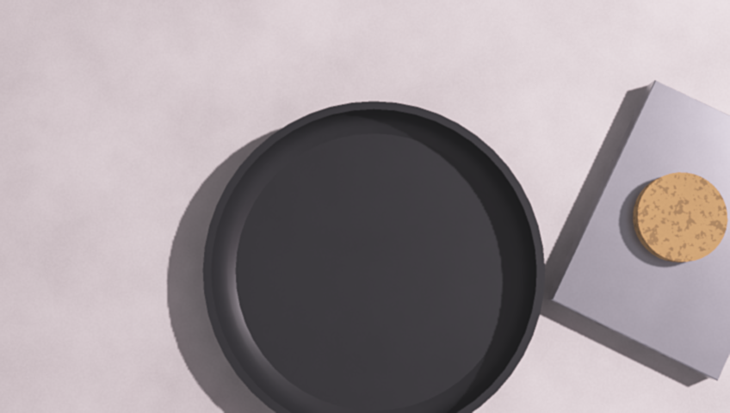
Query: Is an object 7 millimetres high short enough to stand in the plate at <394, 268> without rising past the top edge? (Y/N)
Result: Y.
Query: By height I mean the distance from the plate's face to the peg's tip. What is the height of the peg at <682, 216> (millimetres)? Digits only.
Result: 7
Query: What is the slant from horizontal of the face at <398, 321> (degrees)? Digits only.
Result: 0
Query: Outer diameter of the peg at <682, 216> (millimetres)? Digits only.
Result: 39
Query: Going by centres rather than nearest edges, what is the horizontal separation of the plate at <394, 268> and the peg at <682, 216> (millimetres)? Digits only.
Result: 134
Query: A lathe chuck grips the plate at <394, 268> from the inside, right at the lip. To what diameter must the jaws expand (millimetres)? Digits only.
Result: 139
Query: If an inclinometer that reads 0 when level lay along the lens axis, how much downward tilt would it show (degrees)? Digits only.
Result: 85
